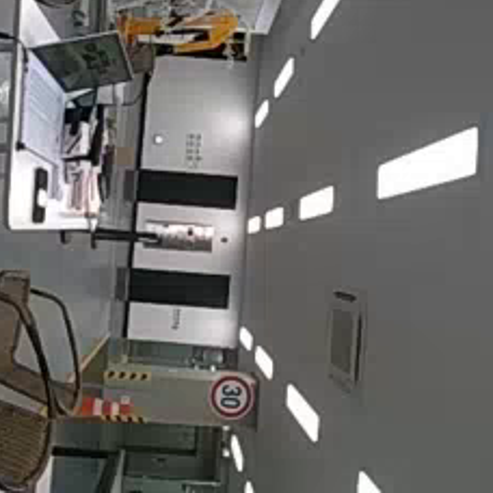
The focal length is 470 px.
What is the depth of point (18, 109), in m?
1.13
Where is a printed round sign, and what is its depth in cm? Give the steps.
Location: (230, 394)
Edge pixels: (210, 397), (251, 397)
Span in pixels = 251 - 210 = 41 px
Actual span ~ 42.2 cm
Depth = focal length * actual span / span in pixels = 470 * 42.2 / 41 = 483.8 cm
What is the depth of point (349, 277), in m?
4.32
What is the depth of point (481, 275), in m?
2.45
